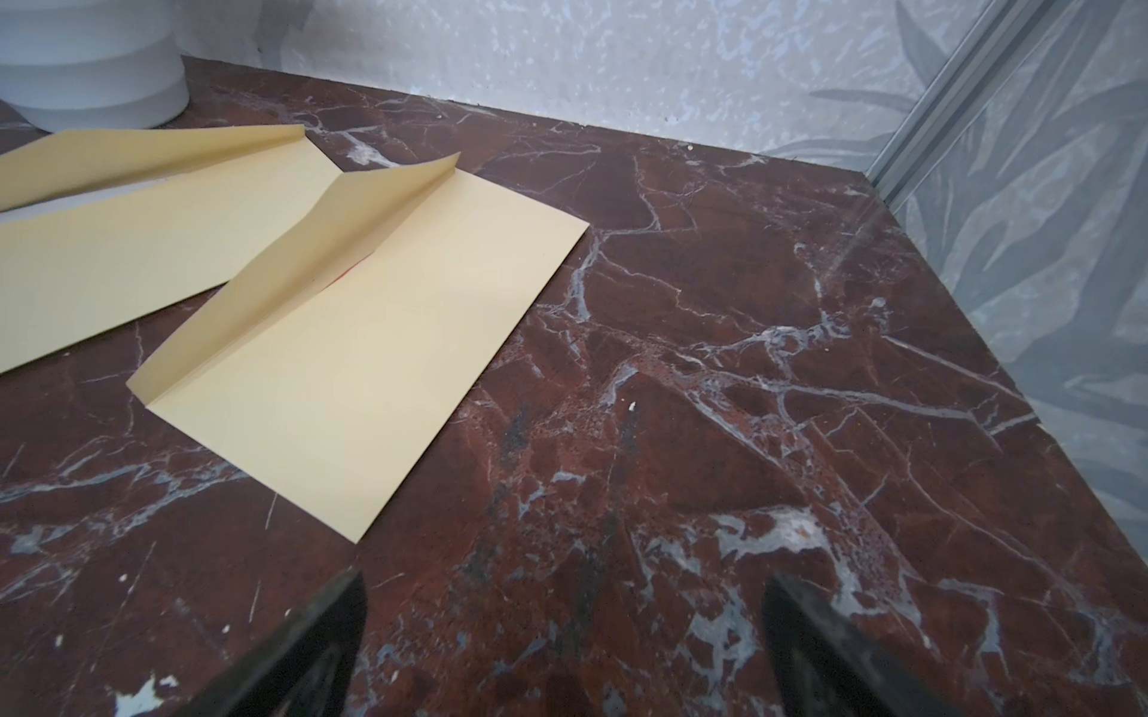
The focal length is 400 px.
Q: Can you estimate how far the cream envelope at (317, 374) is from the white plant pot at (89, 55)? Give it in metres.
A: Looks like 0.236 m.
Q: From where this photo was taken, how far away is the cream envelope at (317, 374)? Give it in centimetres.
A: About 18.8 cm.
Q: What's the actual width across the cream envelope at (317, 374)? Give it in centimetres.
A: Somewhere near 10.7 cm.
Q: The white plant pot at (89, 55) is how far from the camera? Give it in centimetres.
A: Depth: 23.1 cm.
